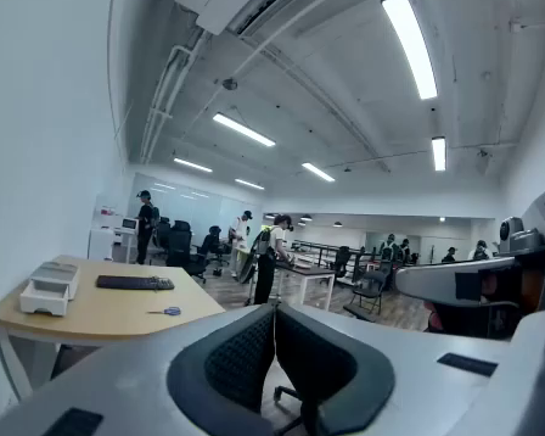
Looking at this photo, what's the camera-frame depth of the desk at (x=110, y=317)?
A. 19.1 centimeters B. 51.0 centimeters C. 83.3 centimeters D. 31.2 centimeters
B
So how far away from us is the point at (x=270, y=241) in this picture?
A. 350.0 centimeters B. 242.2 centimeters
B
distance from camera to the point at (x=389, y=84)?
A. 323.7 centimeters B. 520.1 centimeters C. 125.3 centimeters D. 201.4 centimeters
D
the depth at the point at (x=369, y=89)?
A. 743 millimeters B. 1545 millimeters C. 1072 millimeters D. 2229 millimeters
D
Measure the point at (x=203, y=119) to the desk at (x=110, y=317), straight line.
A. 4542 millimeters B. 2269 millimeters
A
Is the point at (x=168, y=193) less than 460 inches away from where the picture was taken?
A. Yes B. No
A
